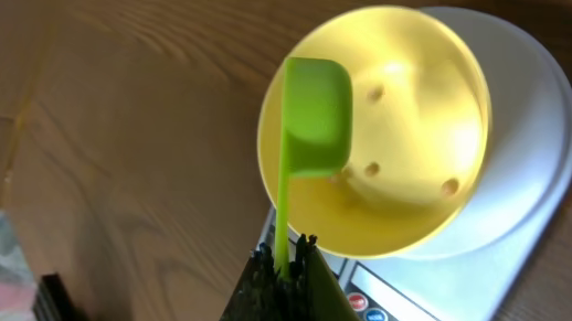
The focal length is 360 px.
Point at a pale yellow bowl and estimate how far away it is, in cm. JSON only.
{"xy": [372, 211], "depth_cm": 19.6}
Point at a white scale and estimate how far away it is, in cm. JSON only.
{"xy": [426, 295], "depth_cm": 19.7}
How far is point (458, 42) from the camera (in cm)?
14.1
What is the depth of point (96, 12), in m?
0.581
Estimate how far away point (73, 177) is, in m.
0.559
